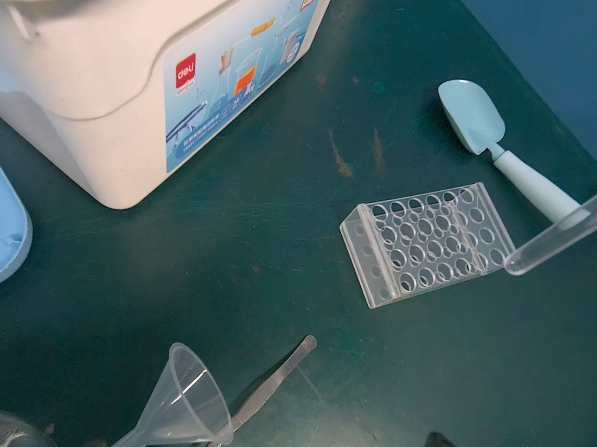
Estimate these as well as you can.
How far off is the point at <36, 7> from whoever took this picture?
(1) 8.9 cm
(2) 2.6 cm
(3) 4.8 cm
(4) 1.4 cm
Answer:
(1) 8.9 cm
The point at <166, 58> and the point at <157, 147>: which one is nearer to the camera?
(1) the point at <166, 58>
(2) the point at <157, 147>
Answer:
(1) the point at <166, 58>
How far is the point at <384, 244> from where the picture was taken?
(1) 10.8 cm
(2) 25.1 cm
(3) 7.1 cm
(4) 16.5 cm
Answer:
(2) 25.1 cm
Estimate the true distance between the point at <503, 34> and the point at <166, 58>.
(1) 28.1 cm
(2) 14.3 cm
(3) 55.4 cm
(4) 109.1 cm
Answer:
(3) 55.4 cm
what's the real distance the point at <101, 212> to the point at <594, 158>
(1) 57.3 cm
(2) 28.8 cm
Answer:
(1) 57.3 cm
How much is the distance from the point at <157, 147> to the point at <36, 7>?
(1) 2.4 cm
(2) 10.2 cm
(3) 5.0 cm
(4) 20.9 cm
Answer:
(2) 10.2 cm
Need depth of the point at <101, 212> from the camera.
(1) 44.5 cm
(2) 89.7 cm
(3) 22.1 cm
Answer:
(3) 22.1 cm
